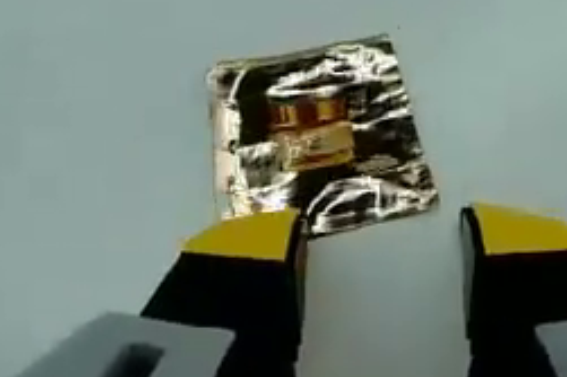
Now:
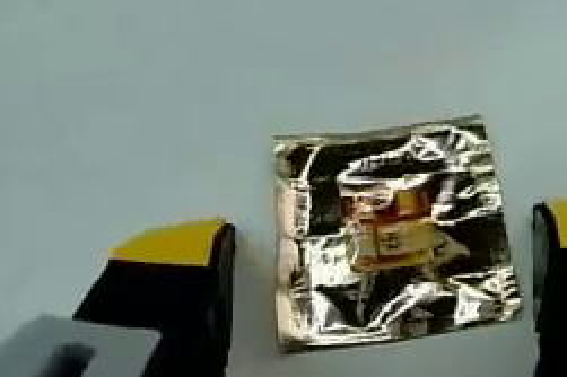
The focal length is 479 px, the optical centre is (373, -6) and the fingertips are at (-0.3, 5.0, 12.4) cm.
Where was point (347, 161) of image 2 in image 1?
[271, 79]
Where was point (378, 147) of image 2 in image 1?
[297, 66]
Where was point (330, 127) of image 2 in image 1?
[255, 54]
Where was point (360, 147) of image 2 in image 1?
[281, 67]
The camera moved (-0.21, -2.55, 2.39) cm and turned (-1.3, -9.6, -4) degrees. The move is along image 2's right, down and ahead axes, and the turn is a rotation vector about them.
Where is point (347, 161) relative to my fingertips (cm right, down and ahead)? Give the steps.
In image 1: (271, 79)
Lens distortion: small
Without the rotation = (271, 79) rotated by (1.3, 9.6, 4) degrees = (348, 62)
Shift in y = 62 - 161 = -99 px
Pixels from centre = 62 - (-6) = 68 px
Depth = (focal length · move down - pixels from centre · move ahead) / shift = (479 · (-2.55) - 68 · 2.39) / (-99) = (-1221.45 - 162.52) / (-99) = -1383.97 / (-99) = 14.0 cm
Right of the camera ≈ -0.8 cm
Down from the camera ≈ 5.1 cm
Offset = (right, down, depth) - fingertips = (-0.8, 5.1, 14.0) - (-0.3, 5.0, 12.4) = (-0.5, 0.1, 1.6) cm
Would the fingertips close on that exact spot? maybe
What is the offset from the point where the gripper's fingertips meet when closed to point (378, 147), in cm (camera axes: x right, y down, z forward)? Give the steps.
In image 1: (297, 66)
Lens distortion: small
Without the rotation = (297, 66) rotated by (1.3, 9.6, 4) degrees = (374, 51)
Shift in y = 51 - 147 = -96 px
Pixels from centre = 51 - (-6) = 57 px
Depth = (focal length · move down - pixels from centre · move ahead) / shift = (479 · (-2.55) - 57 · 2.39) / (-96) = (-1221.45 - 136.23) / (-96) = -1357.68 / (-96) = 14.1 cm
Right of the camera ≈ 0.2 cm
Down from the camera ≈ 4.7 cm
Offset = (right, down, depth) - fingertips = (0.2, 4.7, 14.1) - (-0.3, 5.0, 12.4) = (0.5, -0.3, 1.7) cm
Would the fingertips close on that exact spot? no
